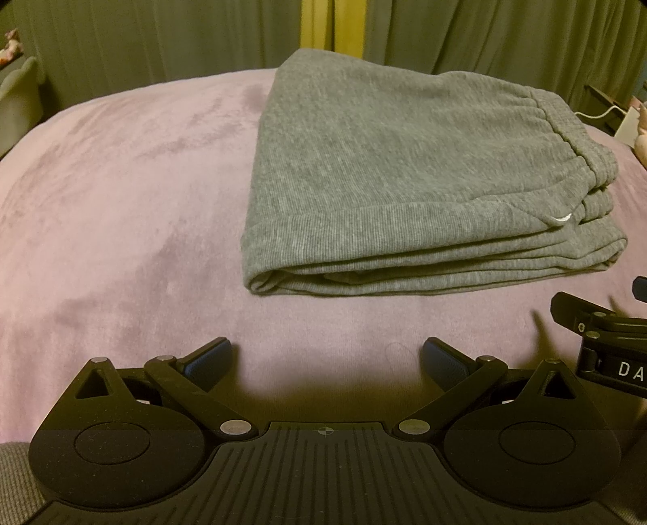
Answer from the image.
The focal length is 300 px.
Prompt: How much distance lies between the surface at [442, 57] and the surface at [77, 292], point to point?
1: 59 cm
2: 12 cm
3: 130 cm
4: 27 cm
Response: 3

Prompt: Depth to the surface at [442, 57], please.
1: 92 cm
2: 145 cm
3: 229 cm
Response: 1

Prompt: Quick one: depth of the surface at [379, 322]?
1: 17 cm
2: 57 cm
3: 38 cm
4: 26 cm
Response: 1

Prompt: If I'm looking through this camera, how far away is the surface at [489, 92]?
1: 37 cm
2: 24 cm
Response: 2

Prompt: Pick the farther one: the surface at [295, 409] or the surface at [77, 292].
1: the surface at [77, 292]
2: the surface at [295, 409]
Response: 1

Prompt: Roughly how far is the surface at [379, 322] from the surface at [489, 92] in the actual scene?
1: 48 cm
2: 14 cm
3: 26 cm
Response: 3

